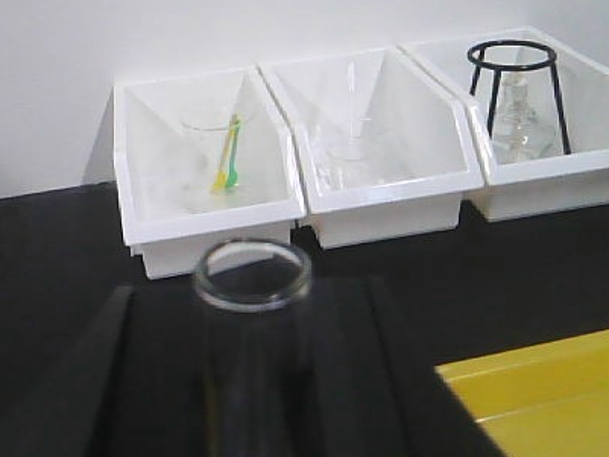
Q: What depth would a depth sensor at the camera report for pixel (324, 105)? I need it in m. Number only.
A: 0.836
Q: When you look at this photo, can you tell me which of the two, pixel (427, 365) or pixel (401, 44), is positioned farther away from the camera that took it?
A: pixel (401, 44)
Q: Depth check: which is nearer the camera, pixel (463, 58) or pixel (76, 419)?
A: pixel (76, 419)
